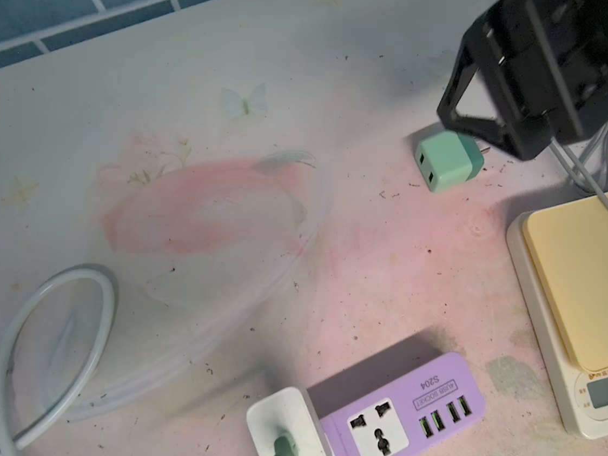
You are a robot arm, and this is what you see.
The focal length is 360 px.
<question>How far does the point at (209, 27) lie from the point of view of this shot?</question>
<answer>39.5cm</answer>
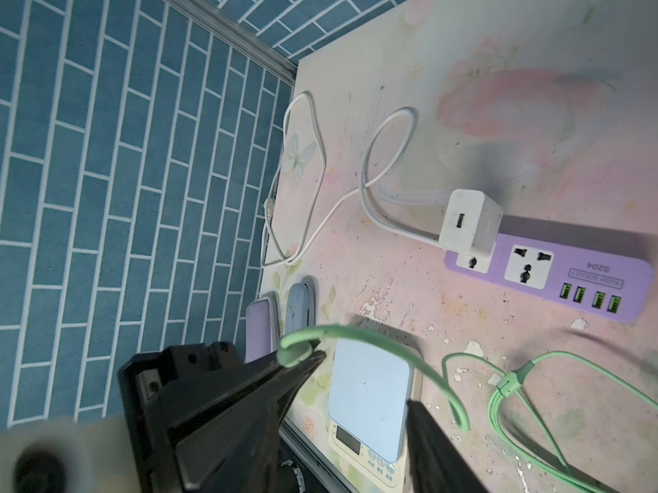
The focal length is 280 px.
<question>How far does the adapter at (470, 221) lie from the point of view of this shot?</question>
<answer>25.2cm</answer>
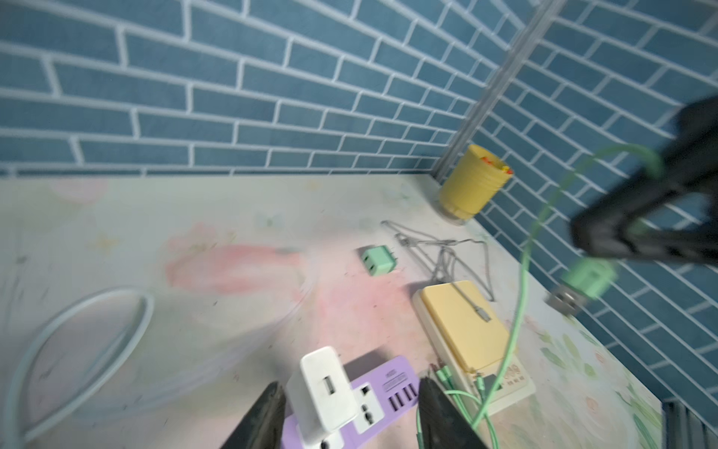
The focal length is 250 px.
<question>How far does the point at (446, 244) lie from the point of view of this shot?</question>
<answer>56.6cm</answer>
